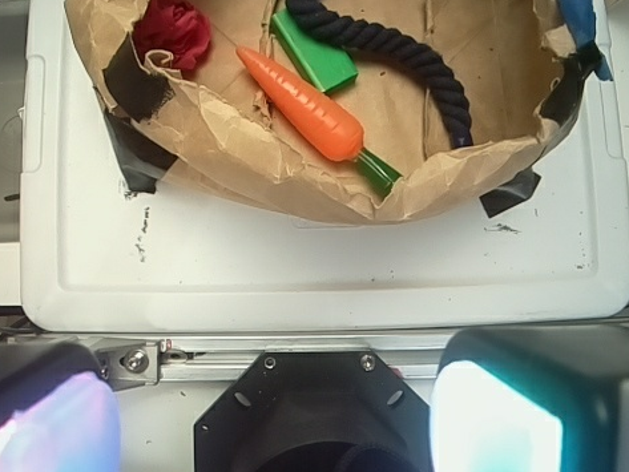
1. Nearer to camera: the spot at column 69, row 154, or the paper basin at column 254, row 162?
the paper basin at column 254, row 162
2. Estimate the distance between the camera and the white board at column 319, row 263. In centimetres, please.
around 28.0 centimetres
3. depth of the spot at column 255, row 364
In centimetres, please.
around 27.0 centimetres
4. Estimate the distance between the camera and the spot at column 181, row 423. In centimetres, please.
around 28.8 centimetres
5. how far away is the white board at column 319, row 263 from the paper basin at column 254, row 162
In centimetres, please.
around 12.9 centimetres
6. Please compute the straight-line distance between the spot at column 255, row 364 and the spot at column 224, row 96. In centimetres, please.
around 17.0 centimetres
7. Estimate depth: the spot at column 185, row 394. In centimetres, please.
around 28.7 centimetres
